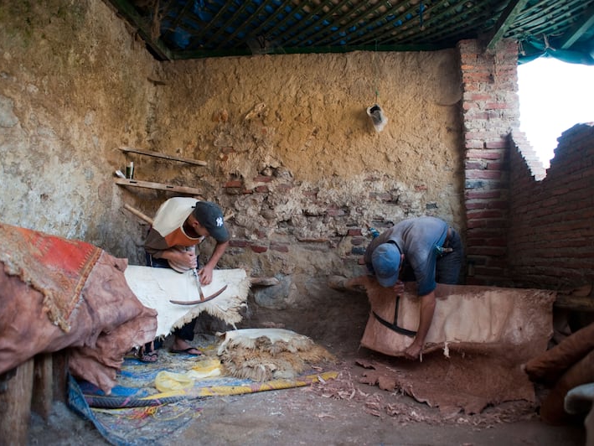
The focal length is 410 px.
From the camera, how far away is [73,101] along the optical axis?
3.19 meters

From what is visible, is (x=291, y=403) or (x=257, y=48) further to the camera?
(x=257, y=48)

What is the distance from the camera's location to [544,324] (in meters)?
2.51

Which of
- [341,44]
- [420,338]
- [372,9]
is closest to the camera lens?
[420,338]

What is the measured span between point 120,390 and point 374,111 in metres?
2.96

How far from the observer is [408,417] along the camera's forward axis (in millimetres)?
2175

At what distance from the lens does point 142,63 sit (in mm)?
4086

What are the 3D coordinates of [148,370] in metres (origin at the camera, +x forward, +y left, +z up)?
(2.80, 1.00, -1.00)

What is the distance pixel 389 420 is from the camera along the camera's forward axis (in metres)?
2.15

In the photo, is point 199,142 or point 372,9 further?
point 199,142

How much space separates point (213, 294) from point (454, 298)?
1.79 m

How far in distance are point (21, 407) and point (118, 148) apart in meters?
2.64

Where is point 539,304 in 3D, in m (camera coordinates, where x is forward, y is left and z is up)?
(2.55, -1.51, -0.51)

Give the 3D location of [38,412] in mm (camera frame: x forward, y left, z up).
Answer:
(1853, 1157, -845)

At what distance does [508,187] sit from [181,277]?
2.80 metres

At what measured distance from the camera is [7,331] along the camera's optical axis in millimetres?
1442

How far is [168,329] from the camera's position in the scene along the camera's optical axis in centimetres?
292

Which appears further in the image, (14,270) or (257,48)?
(257,48)

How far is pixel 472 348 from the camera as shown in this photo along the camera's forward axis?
2.65 metres

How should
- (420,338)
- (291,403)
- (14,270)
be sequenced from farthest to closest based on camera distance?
(420,338) > (291,403) > (14,270)

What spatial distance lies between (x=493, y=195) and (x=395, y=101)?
1.23 meters

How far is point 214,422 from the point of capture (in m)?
2.10

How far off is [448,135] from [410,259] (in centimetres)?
151
